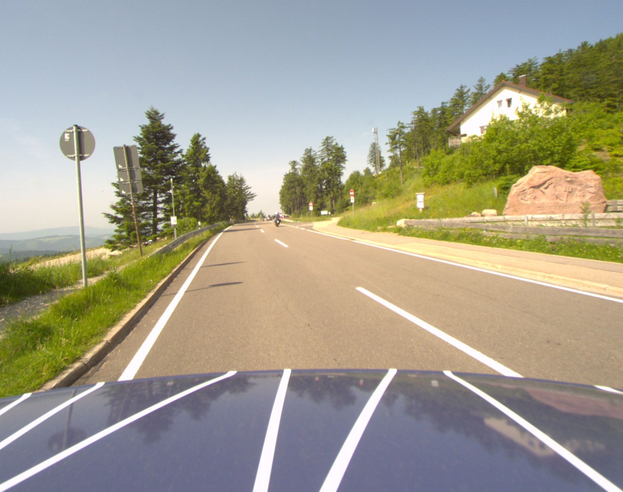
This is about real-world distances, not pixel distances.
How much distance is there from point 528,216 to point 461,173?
13.7 meters

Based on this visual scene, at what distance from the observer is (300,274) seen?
842 cm

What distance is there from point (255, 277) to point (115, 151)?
15.9 ft

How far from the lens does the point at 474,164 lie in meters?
24.3

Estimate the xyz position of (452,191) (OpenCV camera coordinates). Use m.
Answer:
(10.54, -4.25, 24.28)

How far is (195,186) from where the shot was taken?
45100 mm

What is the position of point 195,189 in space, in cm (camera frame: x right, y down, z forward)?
(-1787, -862, 4531)

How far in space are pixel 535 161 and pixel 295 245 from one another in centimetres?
1754

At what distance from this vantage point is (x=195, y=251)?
13.4 meters

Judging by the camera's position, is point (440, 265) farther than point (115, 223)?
No

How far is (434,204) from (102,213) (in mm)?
24945

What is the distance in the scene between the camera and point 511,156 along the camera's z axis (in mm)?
20607

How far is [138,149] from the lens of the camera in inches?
970

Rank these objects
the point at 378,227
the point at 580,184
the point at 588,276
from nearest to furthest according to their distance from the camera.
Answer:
1. the point at 588,276
2. the point at 580,184
3. the point at 378,227

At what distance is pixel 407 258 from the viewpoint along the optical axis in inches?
409

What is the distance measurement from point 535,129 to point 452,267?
16024mm

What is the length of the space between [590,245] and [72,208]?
11.1 meters

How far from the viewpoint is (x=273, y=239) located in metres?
19.1

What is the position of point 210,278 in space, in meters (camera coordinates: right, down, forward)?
(-2.73, 0.85, 8.23)

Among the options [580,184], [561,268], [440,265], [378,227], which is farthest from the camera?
[378,227]

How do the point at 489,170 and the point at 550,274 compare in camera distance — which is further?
the point at 489,170

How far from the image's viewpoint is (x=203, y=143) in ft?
152

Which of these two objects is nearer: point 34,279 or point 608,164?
point 34,279
